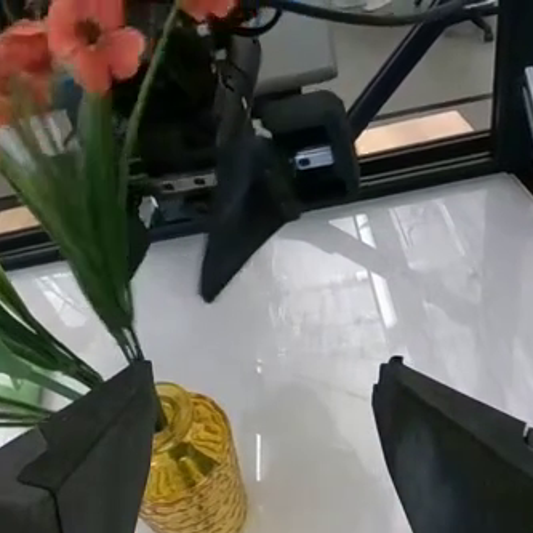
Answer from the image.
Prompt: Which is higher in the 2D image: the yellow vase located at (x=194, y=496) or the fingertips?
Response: the fingertips

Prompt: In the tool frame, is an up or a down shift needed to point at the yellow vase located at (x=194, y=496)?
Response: down

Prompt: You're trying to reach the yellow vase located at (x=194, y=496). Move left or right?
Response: left

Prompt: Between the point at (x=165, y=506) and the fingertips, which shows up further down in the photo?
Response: the point at (x=165, y=506)

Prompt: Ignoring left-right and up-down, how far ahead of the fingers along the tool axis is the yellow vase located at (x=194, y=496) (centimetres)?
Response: 11.7 centimetres

